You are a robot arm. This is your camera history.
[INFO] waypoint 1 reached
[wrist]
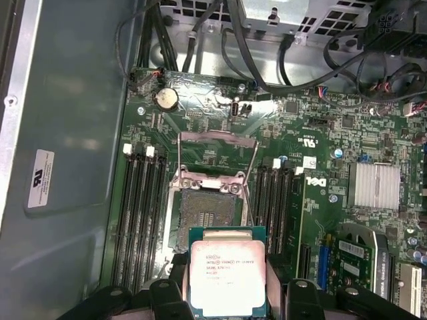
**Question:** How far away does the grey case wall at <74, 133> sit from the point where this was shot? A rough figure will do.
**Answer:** Looks like 17 cm.

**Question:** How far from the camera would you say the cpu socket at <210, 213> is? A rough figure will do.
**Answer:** It's about 25 cm away.

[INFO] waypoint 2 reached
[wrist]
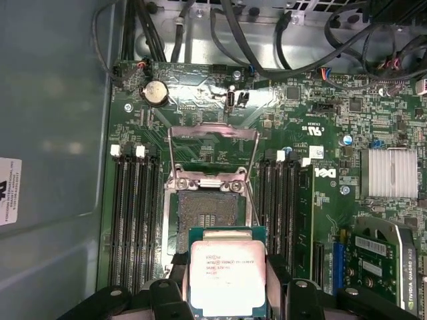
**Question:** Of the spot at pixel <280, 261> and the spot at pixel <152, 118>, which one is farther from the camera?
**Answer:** The spot at pixel <152, 118>, I'd say.

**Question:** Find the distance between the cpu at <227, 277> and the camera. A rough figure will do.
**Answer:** 15 cm or so.

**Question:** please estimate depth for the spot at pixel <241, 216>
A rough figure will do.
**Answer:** The spot at pixel <241, 216> sits about 23 cm away.

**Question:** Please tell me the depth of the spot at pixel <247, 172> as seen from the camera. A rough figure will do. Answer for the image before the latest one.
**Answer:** About 23 cm from the camera.

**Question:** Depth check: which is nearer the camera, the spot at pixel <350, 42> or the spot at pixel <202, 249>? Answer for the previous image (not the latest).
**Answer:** Looks like the spot at pixel <202, 249>.

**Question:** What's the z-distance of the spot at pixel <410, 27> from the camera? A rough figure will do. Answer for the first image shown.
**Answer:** Depth: 20 cm.

